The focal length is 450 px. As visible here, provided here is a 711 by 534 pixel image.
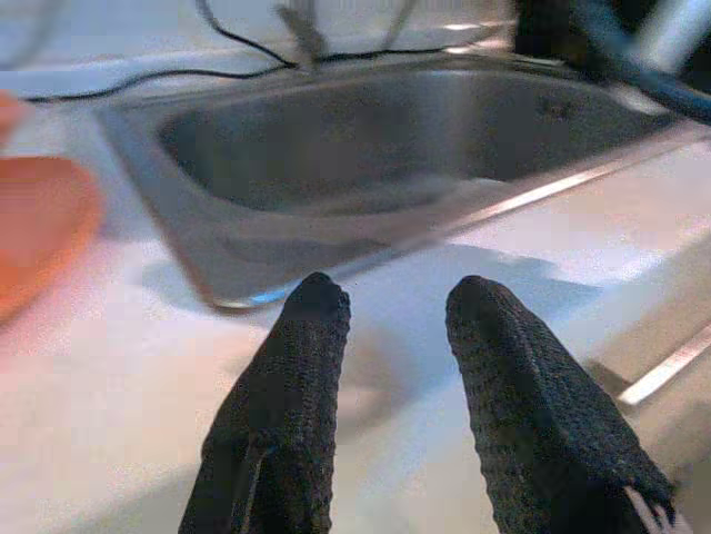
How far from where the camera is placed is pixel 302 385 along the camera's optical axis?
0.066 metres

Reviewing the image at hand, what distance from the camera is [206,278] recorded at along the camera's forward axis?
0.615 ft

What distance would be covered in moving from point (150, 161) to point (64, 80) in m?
0.247

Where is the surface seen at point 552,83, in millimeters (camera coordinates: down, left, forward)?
(-225, -231, 538)

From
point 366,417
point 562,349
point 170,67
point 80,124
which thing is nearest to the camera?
point 562,349

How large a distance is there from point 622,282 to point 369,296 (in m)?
0.105

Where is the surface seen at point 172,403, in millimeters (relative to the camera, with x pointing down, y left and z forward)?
(40, 57, 135)

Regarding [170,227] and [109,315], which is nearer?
[109,315]

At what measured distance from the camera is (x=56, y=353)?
0.153 metres

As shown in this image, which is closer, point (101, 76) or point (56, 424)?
point (56, 424)

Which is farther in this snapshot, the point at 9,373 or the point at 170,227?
the point at 170,227

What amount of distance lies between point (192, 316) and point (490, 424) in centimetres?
12.7

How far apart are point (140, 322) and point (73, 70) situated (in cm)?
43.7

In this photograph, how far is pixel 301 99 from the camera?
0.528 meters

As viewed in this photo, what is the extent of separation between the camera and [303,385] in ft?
0.218

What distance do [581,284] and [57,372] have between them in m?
0.194

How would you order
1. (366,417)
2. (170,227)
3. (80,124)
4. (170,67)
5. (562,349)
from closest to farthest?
(562,349) → (366,417) → (170,227) → (80,124) → (170,67)

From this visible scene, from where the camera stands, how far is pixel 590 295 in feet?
0.576

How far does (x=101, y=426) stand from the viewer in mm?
129

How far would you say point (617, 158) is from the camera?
29.4 centimetres

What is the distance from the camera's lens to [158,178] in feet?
0.955

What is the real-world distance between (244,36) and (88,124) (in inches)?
9.47

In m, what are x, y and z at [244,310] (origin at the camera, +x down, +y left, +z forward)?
(0.015, 0.044, 0.169)
